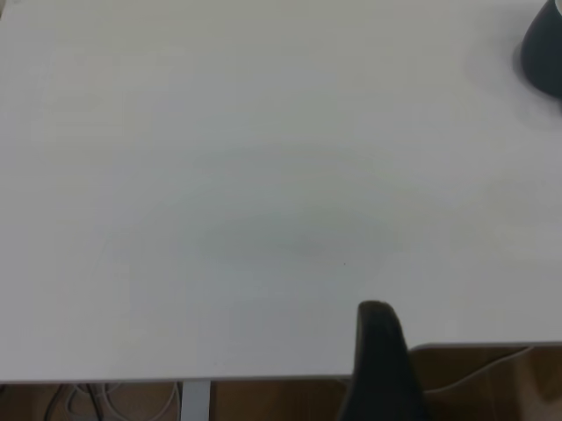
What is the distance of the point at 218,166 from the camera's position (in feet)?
1.756

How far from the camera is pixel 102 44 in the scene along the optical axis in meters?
0.597

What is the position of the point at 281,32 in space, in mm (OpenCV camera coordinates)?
(-6, -205, 602)

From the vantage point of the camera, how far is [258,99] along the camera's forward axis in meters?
0.567

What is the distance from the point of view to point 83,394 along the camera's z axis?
128.8cm

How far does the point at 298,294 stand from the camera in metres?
0.483

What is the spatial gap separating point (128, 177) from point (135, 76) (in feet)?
0.399

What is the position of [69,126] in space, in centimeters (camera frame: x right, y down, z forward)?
(-22.2, -9.2, 55.4)

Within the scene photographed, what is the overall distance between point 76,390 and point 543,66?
120.6 cm

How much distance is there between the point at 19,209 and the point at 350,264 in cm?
31.8

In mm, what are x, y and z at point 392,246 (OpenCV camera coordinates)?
(98, 28, 500)

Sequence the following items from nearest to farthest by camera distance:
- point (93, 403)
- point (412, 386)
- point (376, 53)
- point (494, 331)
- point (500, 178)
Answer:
point (412, 386), point (494, 331), point (500, 178), point (376, 53), point (93, 403)

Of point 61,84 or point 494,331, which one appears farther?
point 61,84

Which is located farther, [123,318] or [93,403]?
[93,403]

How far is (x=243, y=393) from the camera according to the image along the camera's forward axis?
1241 millimetres

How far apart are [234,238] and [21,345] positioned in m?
0.203

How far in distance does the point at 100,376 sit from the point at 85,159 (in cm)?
21.4

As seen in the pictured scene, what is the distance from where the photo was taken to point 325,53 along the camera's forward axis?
23.20 inches

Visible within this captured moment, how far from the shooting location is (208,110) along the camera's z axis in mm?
562

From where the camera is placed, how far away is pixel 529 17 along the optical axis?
1.993 ft

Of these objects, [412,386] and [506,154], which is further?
[506,154]

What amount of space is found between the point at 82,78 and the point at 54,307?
0.249m

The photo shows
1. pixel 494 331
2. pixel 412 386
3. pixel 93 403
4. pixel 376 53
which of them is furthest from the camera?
pixel 93 403
